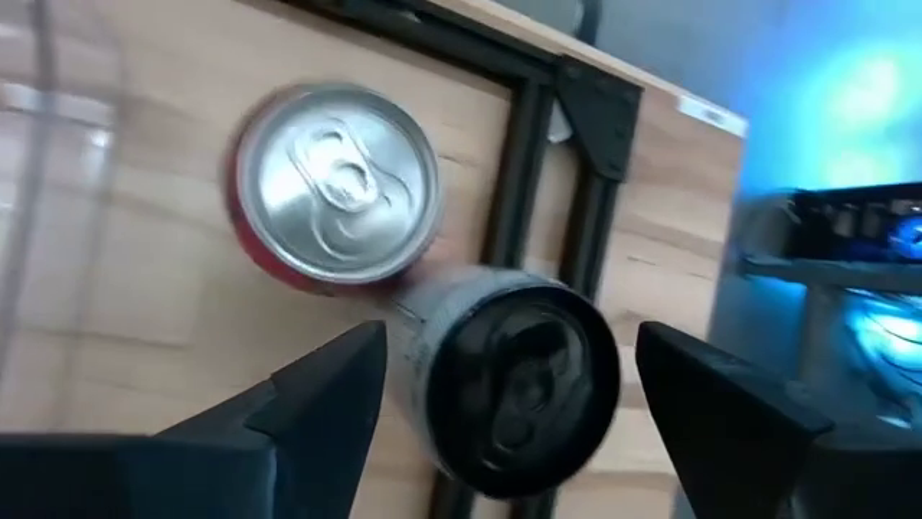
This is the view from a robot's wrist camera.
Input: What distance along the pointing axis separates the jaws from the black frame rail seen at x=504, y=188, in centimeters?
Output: 17.1 centimeters
